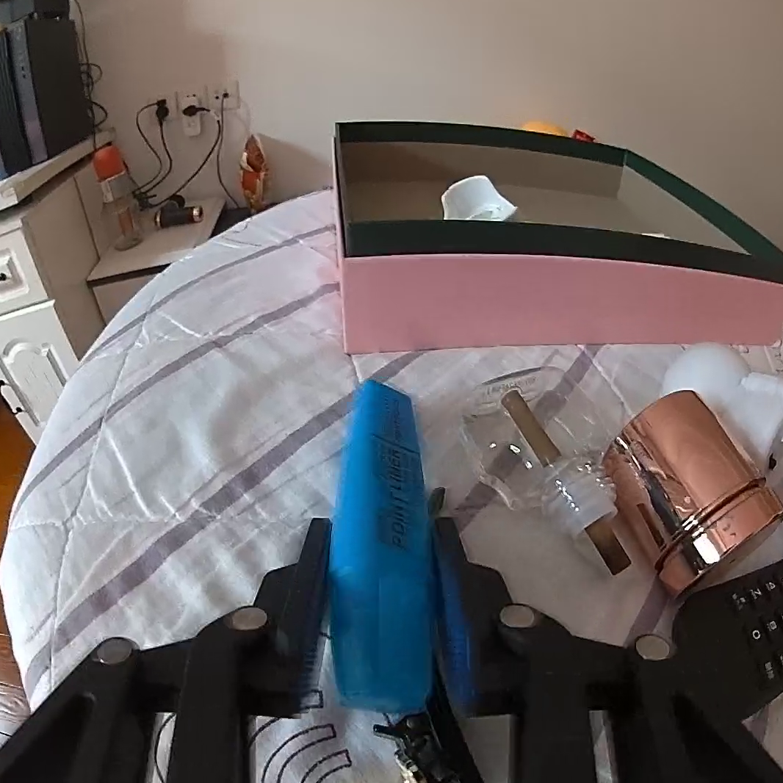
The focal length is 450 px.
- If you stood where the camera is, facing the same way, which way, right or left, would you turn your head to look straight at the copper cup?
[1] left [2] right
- [2] right
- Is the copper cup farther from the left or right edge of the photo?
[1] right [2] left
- [2] left
